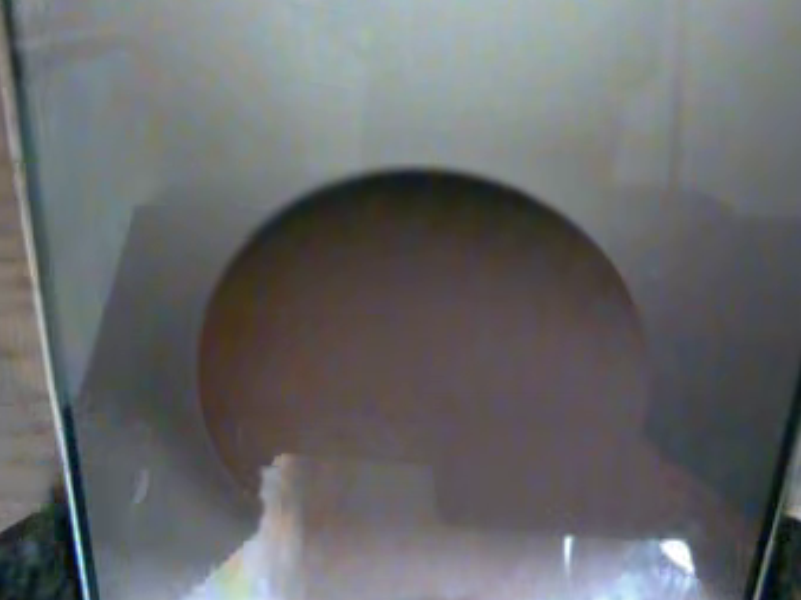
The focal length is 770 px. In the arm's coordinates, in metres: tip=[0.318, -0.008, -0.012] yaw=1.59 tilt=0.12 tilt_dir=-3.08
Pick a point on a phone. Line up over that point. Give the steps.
Phone: at (433, 145)
Going straight down, the gripper lands at: (430, 558)
Error right in the picture ~ 0.000 m
Error up in the picture ~ 0.052 m
Picture right, in the arm's axes = (cos(yaw), sin(yaw)) = (cos(1.59), sin(1.59)) = (-0.019, 1.000)
Picture up, in the arm's axes = (-sin(yaw), cos(yaw)) = (-1.000, -0.019)
Move = error right * picture right + error up * picture up = 0.000 * (-0.019, 1.000) + 0.052 * (-1.000, -0.019) = (-0.052, -0.001) m
Goal = tip + move = (0.318, -0.008) + (-0.052, -0.001) = (0.266, -0.009) m
Distance to move = sqrt((-0.052)**2 + (-0.001)**2) = 0.052 m
Lined up to begin with (within 0.02 m)? 0.052 >= 0.02, so no
